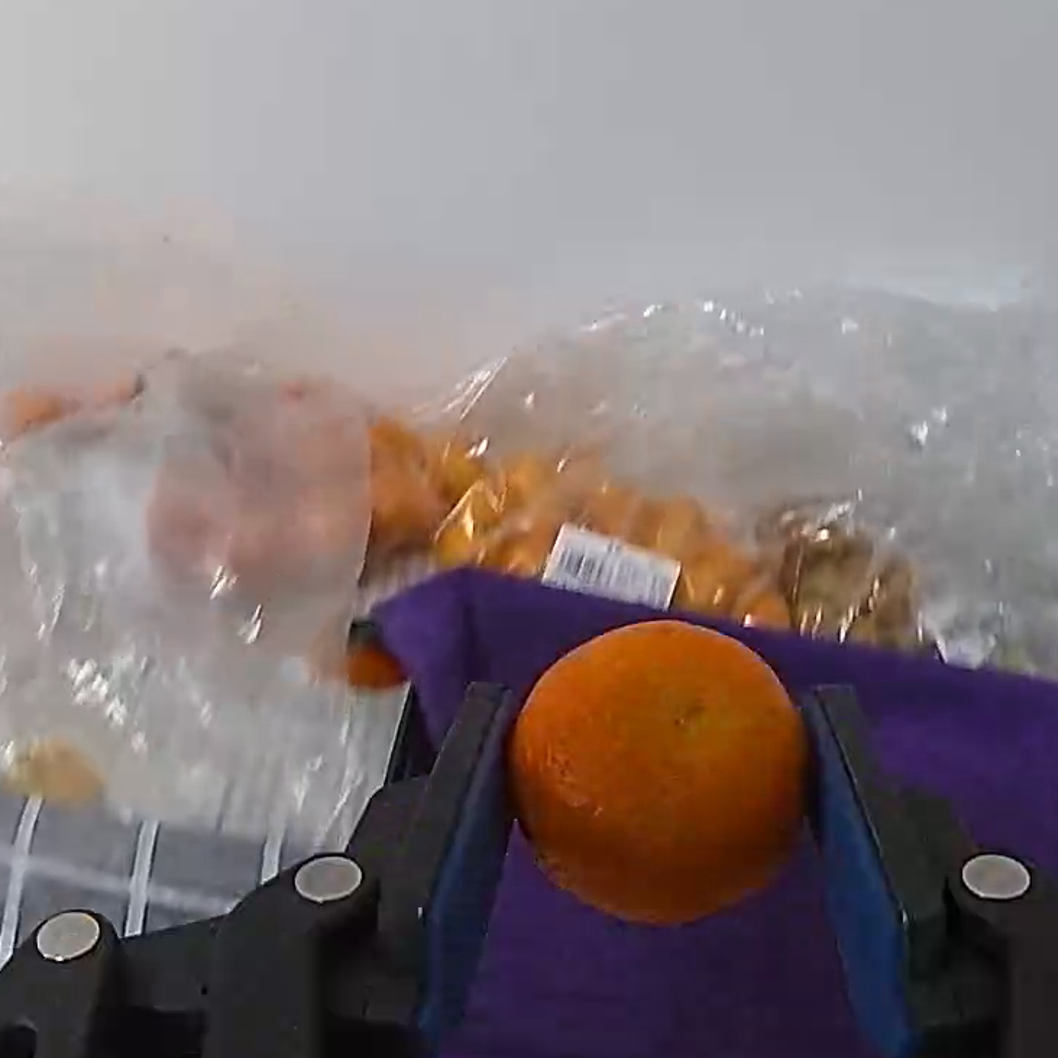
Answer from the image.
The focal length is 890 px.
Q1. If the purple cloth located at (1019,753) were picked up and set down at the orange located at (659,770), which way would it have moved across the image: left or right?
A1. left

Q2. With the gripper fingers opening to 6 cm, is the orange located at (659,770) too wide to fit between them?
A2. no

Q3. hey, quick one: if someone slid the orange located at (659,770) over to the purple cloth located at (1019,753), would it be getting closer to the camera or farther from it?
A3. farther

